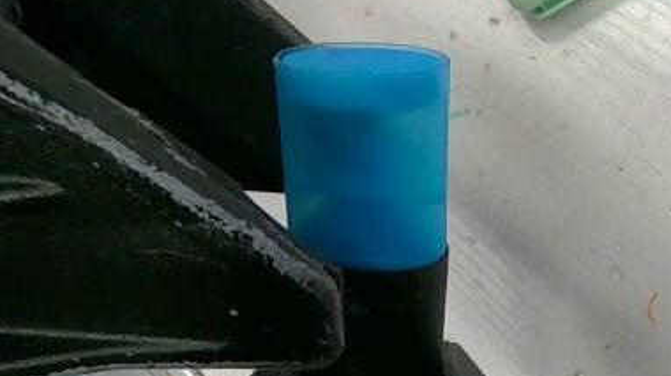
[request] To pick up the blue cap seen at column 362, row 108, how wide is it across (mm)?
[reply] 25 millimetres
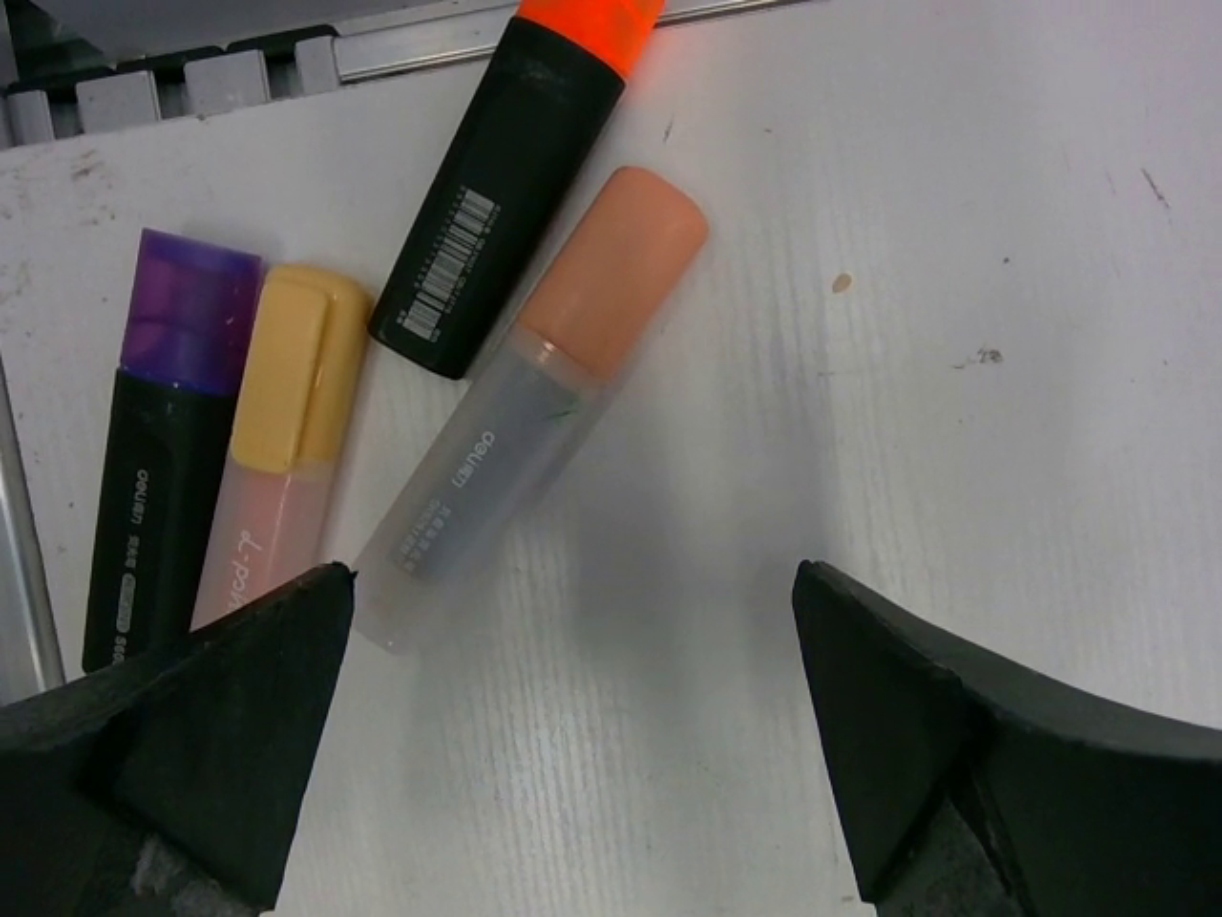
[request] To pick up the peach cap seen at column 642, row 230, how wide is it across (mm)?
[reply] 23 millimetres
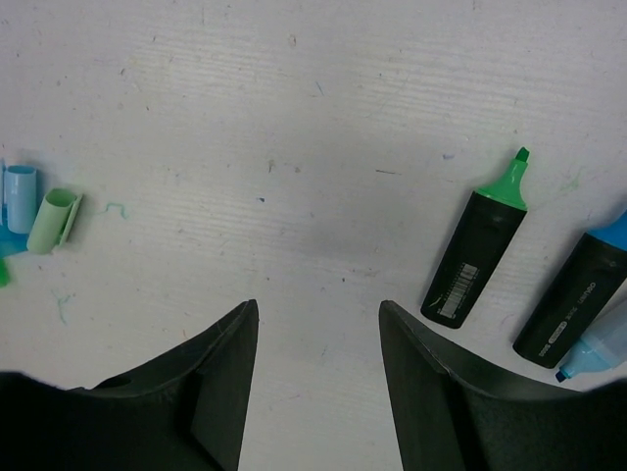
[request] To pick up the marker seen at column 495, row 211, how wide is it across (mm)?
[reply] 26 millimetres
